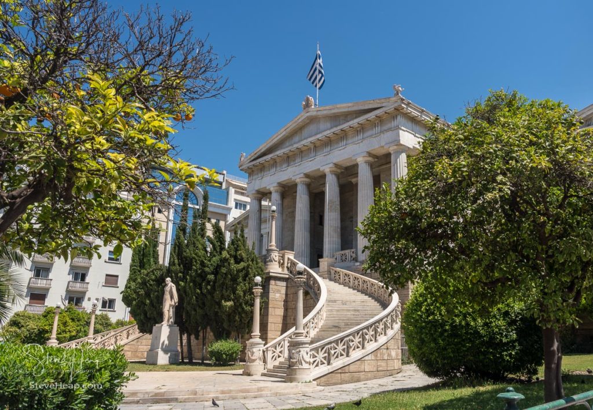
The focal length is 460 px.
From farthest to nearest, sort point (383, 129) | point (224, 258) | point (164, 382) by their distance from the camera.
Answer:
point (383, 129) → point (224, 258) → point (164, 382)

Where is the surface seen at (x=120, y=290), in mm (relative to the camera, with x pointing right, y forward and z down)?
(-18648, 48969, 9032)

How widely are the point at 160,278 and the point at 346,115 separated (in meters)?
17.4

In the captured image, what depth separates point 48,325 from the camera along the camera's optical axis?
106ft

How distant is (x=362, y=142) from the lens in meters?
31.2

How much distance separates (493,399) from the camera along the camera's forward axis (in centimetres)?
895

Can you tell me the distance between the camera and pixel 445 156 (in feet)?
28.3

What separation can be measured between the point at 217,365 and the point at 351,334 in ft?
24.5

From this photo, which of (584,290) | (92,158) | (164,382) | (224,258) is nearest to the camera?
(92,158)

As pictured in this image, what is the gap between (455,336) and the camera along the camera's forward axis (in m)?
11.4

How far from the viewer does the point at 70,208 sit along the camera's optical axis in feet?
22.0

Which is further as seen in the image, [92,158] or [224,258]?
[224,258]

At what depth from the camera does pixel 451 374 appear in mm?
11844

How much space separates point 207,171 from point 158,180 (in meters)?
0.75

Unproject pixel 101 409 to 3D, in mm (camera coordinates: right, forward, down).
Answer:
(-2241, 5309, 2345)

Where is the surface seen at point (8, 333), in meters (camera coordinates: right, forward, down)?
(-16.93, 27.17, 7.53)

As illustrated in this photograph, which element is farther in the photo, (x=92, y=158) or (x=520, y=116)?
(x=520, y=116)

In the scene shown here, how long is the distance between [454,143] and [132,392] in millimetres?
9082

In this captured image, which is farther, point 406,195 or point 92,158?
point 406,195

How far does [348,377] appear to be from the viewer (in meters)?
14.1

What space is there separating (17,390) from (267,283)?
692 inches

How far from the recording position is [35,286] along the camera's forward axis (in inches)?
1757

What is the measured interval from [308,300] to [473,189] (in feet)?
48.4
